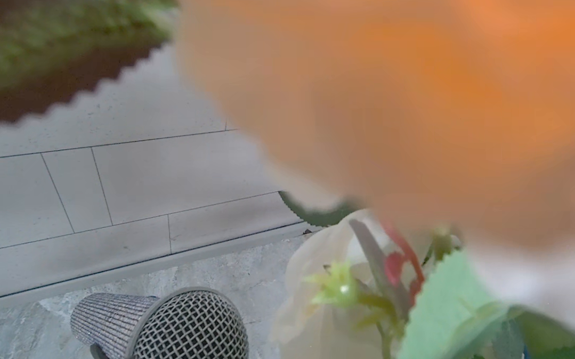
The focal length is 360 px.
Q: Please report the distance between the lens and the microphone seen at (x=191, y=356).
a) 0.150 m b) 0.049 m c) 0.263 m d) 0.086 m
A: a
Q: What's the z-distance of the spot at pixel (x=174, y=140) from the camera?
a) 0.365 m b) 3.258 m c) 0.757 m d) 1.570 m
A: a
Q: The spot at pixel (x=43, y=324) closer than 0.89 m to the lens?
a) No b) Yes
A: b
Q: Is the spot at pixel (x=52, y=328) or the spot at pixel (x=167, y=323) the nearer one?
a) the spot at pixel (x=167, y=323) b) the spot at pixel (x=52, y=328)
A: a
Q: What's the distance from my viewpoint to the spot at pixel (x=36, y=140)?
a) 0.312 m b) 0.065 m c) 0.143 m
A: a
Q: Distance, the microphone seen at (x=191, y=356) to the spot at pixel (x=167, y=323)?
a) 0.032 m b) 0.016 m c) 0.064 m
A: b
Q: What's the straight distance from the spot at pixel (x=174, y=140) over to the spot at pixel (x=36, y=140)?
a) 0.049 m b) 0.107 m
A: b
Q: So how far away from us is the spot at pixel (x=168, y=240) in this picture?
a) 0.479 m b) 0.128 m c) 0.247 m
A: a
